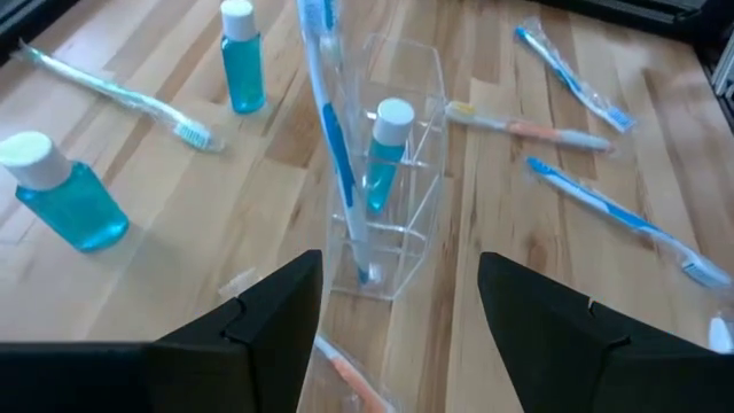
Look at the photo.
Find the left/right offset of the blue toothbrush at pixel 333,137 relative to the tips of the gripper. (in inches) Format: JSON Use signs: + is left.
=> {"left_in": 1.2}
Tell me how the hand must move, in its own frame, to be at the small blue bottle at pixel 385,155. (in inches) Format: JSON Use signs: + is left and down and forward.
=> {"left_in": 0.0, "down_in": -0.2, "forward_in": 5.5}
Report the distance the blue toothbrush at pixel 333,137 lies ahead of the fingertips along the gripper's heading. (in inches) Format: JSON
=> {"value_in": 4.3}
